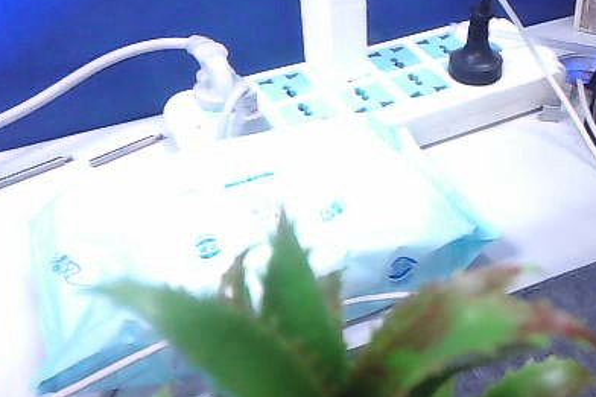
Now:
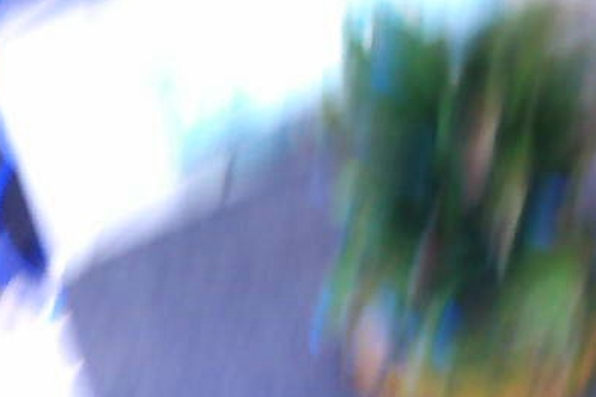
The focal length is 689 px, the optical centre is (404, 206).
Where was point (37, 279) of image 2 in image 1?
out of view
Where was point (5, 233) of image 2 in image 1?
out of view
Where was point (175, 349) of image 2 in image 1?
out of view
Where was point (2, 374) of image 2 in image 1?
out of view
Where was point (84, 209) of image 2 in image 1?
out of view
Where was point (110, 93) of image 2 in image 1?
out of view
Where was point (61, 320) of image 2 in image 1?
out of view
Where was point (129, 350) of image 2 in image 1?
out of view
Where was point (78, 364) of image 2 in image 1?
out of view
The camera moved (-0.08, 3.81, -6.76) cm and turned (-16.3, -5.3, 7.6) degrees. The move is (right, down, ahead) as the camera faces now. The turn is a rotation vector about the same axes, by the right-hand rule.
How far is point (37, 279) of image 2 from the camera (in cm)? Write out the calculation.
In image 1: out of view, so can't triangulate
Estimated depth ~ 38.2 cm
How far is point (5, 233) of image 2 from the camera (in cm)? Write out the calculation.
In image 1: out of view, so can't triangulate
Estimated depth ~ 40.2 cm
